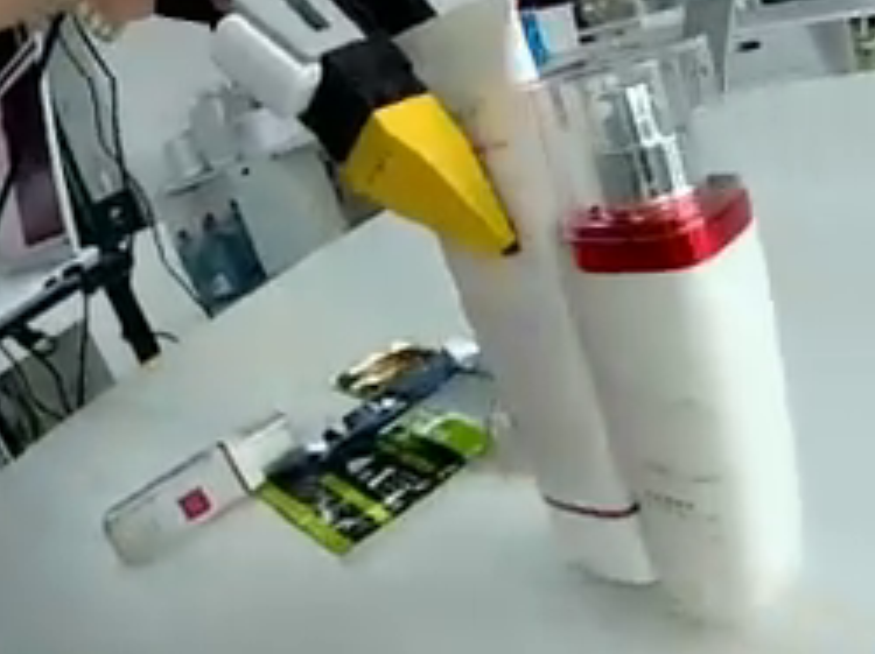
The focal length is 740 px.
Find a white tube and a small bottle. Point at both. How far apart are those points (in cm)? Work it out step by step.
White tube: at (470, 57), depth ≈ 17.8 cm
Small bottle: at (673, 306), depth ≈ 16.0 cm
Gap in the image plane ≈ 8.0 cm
Depth gap = 17.8 - 16.0 = 1.8 cm
Straight-line distance = √(gap in the image plane² + depth gap²) = √(8.0² + 1.8²) = 8.2 cm
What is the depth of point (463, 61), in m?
0.18
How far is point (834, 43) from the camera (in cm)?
226.2
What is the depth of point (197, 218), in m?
4.12
